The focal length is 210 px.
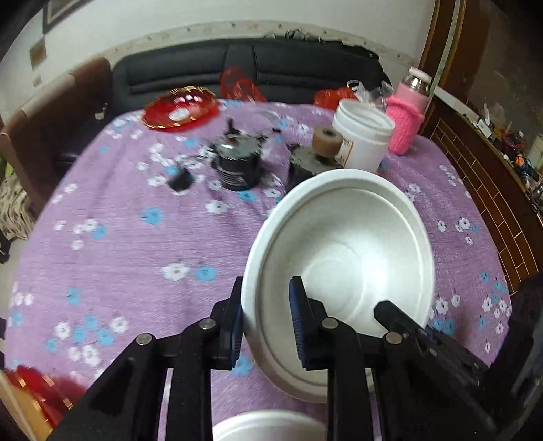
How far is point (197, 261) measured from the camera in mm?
207

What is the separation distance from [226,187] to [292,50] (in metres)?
1.16

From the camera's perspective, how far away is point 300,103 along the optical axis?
107.5cm

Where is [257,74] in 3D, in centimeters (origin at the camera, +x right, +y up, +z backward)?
(-7.8, 83.6, -99.6)

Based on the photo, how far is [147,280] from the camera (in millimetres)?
188

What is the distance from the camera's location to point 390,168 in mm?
335

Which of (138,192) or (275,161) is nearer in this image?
(138,192)

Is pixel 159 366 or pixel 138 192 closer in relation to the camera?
pixel 159 366

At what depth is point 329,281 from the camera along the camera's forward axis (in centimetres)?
15.1

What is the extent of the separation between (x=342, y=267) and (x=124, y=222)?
0.841ft

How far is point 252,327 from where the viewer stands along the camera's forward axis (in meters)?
0.10

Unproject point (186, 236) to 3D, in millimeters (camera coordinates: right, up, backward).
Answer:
(-95, -17, -223)

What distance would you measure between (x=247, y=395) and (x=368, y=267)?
0.495 ft

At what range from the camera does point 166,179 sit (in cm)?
27.6

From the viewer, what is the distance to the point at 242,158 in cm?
23.6

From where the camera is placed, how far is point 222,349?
0.07 m

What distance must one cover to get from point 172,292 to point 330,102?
0.93 meters

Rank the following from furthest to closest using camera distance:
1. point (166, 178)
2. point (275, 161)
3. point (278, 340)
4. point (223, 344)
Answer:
point (275, 161) → point (166, 178) → point (278, 340) → point (223, 344)

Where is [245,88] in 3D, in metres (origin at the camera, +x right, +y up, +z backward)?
(-0.085, 0.434, -0.595)

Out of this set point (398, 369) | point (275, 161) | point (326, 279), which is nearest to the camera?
point (398, 369)

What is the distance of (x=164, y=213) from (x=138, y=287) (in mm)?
98

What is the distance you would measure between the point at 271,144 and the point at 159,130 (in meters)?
0.23

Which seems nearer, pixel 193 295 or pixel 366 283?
pixel 366 283
